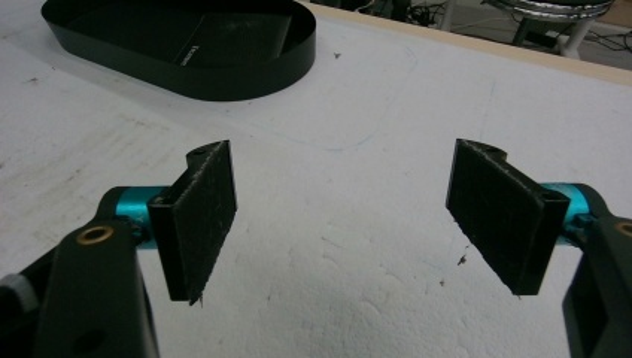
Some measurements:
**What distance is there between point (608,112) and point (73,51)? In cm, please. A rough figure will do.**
about 47 centimeters

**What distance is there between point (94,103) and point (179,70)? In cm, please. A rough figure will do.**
about 8 centimeters

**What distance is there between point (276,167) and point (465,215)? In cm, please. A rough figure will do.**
about 14 centimeters

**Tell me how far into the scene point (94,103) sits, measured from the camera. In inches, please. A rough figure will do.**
about 10 inches

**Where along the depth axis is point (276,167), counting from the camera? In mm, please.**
about 214 millimeters

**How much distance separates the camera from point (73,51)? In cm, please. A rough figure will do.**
about 31 centimeters

